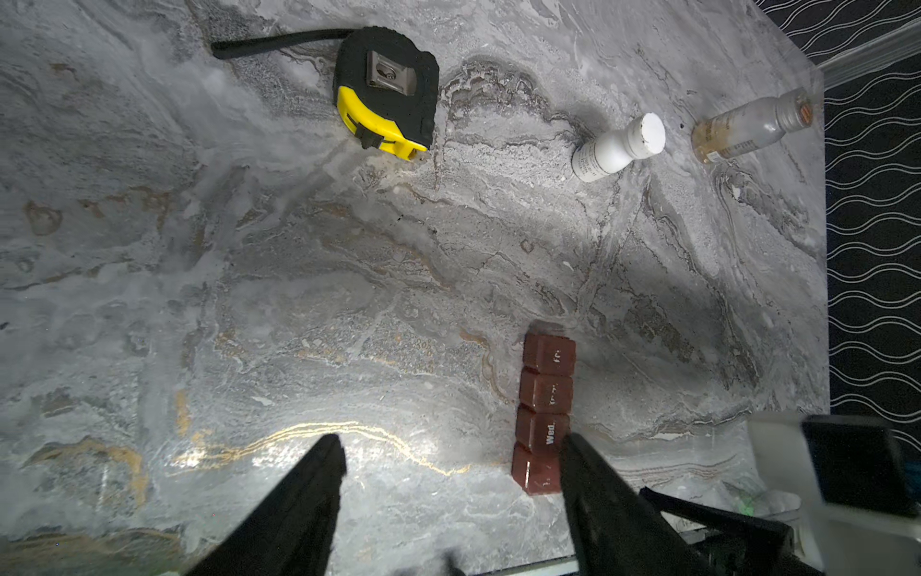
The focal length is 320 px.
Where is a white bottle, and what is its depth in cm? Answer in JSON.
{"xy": [602, 157], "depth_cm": 28.7}
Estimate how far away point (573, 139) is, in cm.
32.3
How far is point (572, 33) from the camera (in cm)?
33.1
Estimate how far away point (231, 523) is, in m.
0.186
